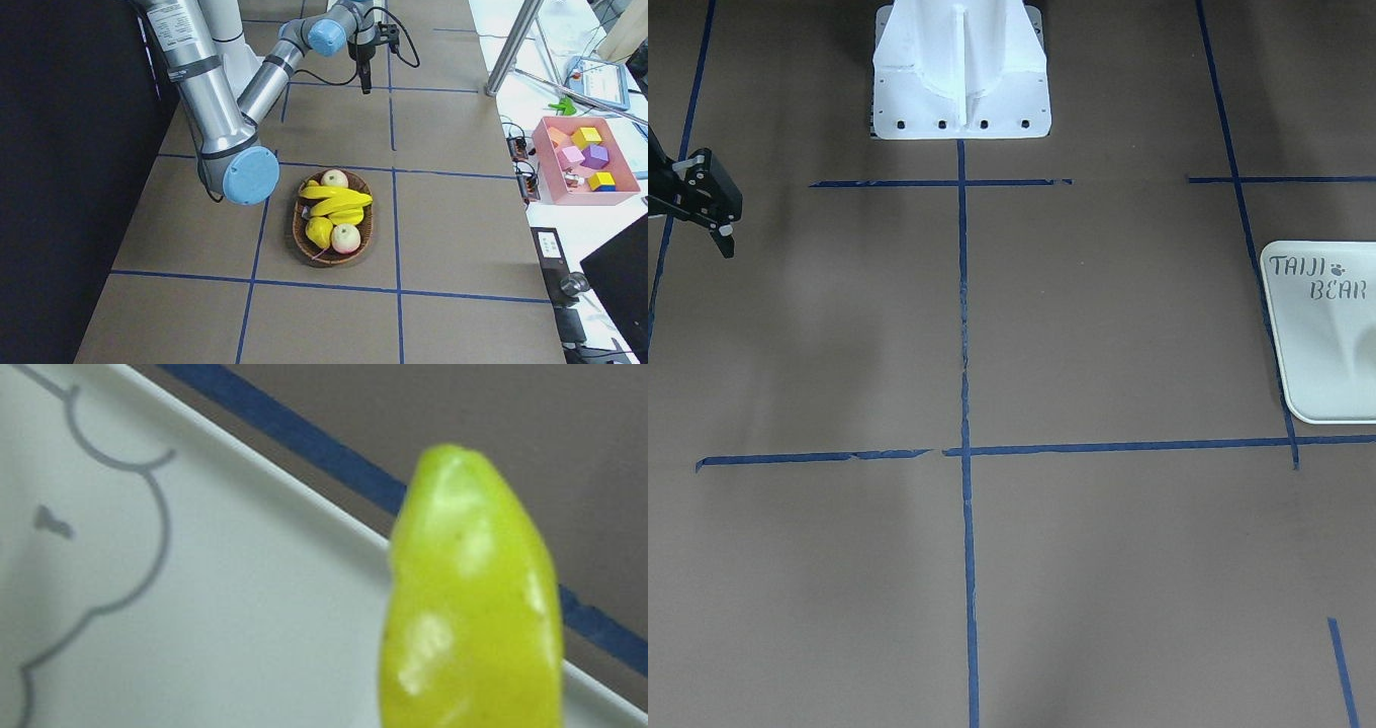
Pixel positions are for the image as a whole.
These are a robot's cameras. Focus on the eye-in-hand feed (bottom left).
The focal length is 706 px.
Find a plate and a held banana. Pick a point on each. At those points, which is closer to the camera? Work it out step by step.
Plate: at (166, 692), depth ≈ 18.8 cm
Held banana: at (469, 646), depth ≈ 13.3 cm
Comparison: 13.3 < 18.8
Answer: held banana
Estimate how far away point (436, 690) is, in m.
0.133
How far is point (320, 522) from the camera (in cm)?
19.6
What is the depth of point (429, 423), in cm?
21.1
